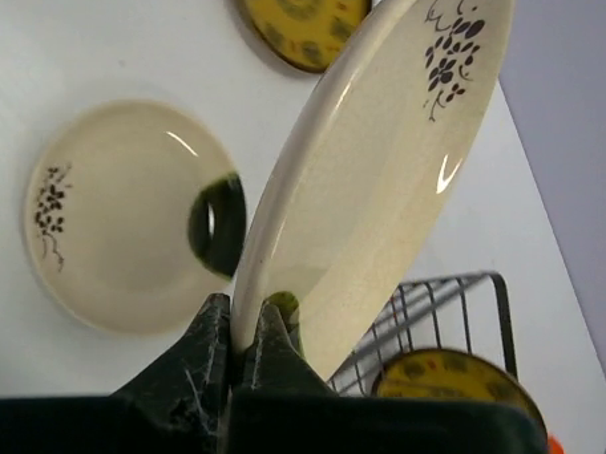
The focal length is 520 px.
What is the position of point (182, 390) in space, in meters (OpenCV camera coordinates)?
(-0.019, 0.026, 0.080)

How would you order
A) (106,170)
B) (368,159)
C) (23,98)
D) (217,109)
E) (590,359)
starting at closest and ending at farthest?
1. (368,159)
2. (23,98)
3. (106,170)
4. (217,109)
5. (590,359)

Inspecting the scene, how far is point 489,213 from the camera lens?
0.64 m

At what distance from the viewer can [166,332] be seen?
1.139ft

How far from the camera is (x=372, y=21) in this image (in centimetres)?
11.1

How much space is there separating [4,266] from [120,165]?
0.301ft

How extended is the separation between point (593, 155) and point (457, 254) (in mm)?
225

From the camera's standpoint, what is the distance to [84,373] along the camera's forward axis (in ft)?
1.03

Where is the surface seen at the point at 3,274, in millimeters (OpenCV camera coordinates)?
(-170, 27, 283)

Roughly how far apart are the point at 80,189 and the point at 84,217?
17 millimetres

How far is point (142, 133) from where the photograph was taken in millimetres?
332

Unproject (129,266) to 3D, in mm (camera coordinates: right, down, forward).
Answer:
(-112, 25, 330)

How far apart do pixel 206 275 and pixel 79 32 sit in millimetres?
175

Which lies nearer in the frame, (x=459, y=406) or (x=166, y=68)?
(x=459, y=406)

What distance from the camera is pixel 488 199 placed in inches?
24.90

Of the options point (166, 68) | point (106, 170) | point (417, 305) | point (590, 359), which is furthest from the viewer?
point (590, 359)

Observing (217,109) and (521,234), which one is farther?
(521,234)

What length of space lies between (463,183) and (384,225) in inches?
16.52

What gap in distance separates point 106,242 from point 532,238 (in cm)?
57.6

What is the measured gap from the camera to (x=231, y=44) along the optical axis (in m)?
0.39

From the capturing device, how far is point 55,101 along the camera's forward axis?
30.2cm

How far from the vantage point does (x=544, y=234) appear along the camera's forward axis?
733 millimetres

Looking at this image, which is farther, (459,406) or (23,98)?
(23,98)
